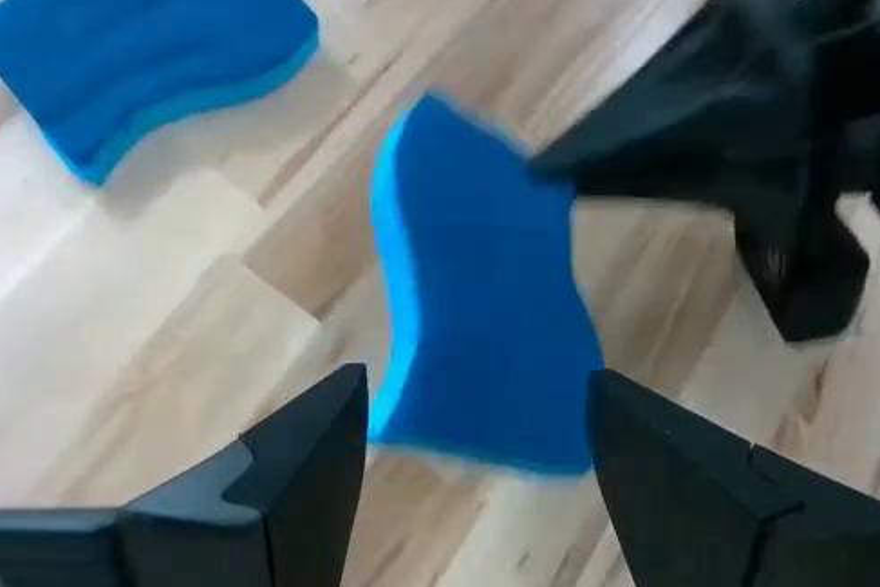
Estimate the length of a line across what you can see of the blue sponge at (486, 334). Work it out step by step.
True size ≈ 10.3 cm
Endpoints: (485, 462), (488, 130)
Size in the image = √((488 - 485)² + (462 - 130)²) = 332 px
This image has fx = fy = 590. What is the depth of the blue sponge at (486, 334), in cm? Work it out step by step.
Distance from the camera = focal length × true size / size in the image = 590 × 10.3 / 332 = 18.3 cm
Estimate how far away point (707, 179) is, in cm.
19.0
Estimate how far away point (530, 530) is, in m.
0.217
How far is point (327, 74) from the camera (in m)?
0.239
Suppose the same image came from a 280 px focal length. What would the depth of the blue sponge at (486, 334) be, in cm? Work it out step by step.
Distance from the camera = focal length × true size / size in the image = 280 × 10.3 / 332 = 8.7 cm
